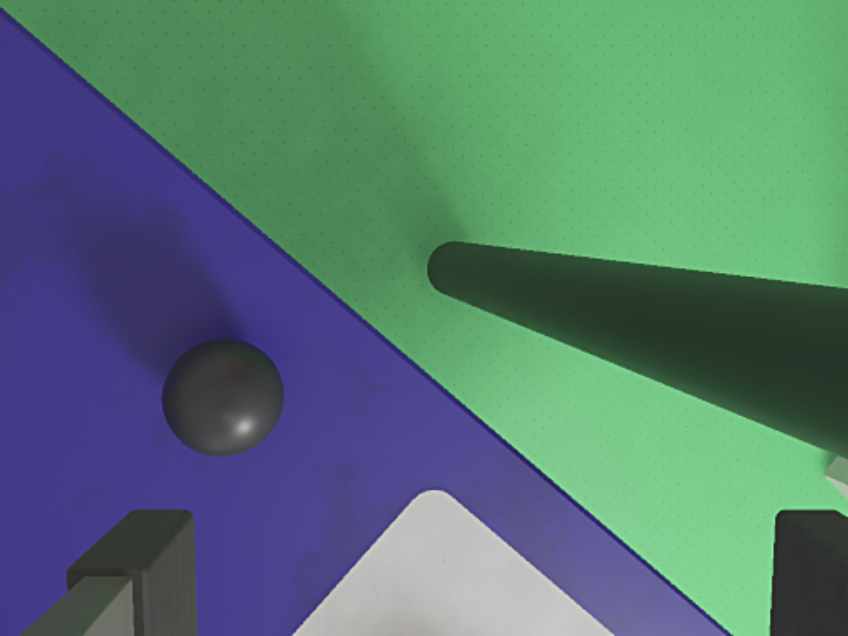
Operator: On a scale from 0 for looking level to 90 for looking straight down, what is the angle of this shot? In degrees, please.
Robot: Around 75 degrees
